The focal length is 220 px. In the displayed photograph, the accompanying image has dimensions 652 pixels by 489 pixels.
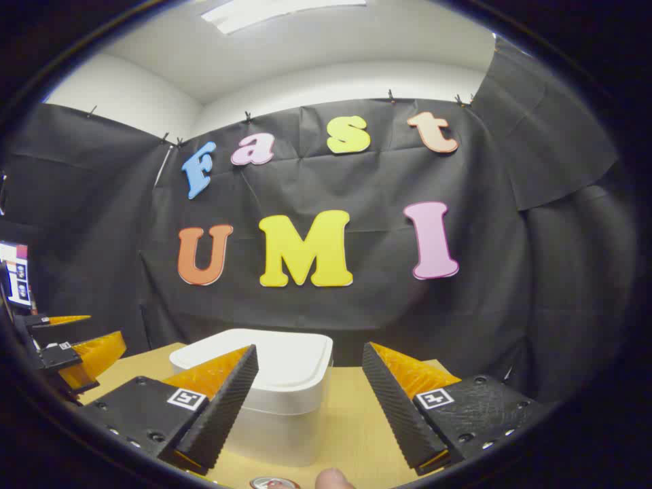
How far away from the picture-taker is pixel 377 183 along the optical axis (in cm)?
77.5

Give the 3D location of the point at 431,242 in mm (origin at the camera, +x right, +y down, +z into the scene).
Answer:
(360, -12, 670)

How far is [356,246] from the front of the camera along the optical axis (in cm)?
74.2

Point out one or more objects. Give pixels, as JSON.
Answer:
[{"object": "pop can", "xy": [275, 484]}, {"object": "screen", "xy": [15, 272]}]

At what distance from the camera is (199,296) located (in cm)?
80.2

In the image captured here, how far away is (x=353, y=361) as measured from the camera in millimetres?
663

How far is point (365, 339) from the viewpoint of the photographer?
66.7 centimetres

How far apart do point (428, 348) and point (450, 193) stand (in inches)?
25.30

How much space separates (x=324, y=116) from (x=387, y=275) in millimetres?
897

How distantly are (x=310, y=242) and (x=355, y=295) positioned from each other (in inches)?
10.46

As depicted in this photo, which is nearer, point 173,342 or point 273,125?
point 173,342

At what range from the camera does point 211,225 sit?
872 millimetres

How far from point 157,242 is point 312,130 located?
3.280ft

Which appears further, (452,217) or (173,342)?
(173,342)

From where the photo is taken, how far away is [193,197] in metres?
0.925

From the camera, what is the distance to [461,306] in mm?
622

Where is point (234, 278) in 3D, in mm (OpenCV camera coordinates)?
(-368, 156, 803)

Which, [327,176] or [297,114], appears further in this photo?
[297,114]
